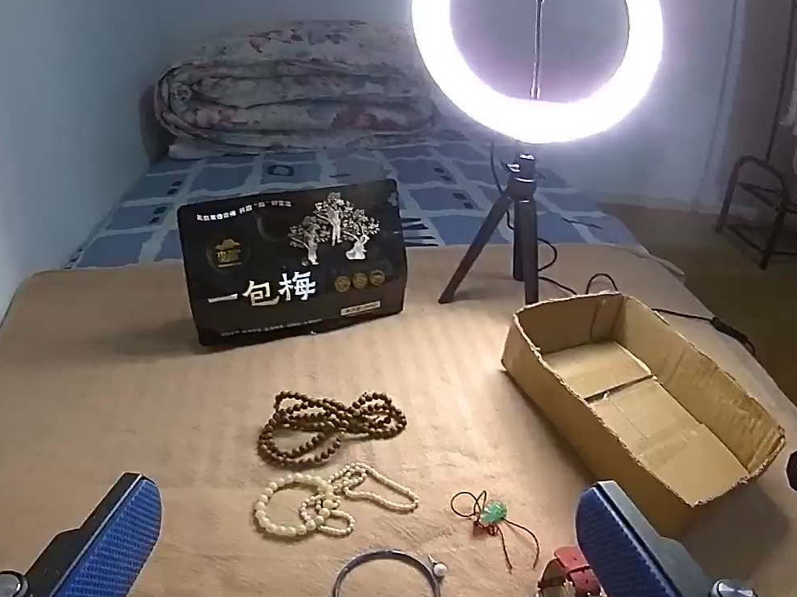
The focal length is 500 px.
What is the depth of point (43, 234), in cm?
65.2
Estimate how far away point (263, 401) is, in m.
0.456
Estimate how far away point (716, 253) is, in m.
1.577
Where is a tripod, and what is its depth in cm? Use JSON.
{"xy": [517, 194], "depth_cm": 51.7}
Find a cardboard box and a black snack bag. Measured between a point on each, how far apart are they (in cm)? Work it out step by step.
Cardboard box: pixel (653, 418), depth ~ 43.1 cm
Black snack bag: pixel (296, 260), depth ~ 51.2 cm
Gap in the image plane ~ 38.9 cm
Depth gap = 51.2 - 43.1 = 8.1 cm
Total distance = sqrt(gap in the image plane**2 + depth gap**2) = sqrt(38.9**2 + 8.1**2) = 39.7 cm
